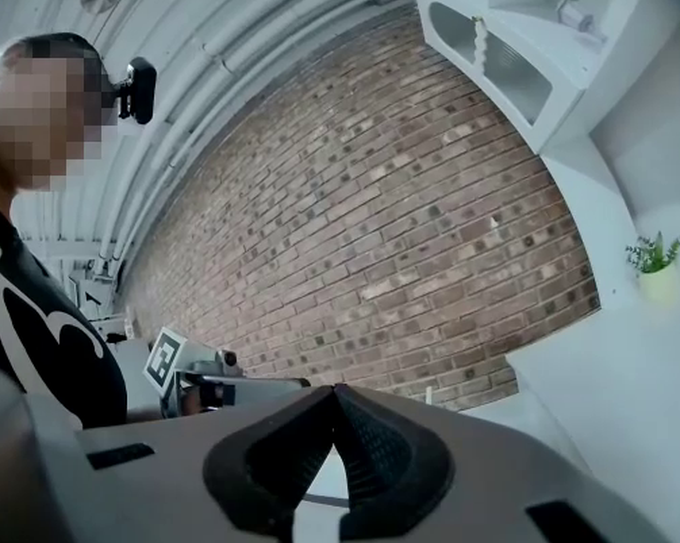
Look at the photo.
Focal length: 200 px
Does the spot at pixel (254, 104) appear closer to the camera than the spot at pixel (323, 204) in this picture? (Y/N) N
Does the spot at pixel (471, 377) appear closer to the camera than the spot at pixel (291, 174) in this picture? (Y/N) Y
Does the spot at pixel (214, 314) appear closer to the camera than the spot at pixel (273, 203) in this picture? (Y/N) N
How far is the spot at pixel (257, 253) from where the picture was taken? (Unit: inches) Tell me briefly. It's roughly 39.0 inches from the lens.
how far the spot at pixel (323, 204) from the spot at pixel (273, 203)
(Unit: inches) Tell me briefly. About 11.0 inches apart.
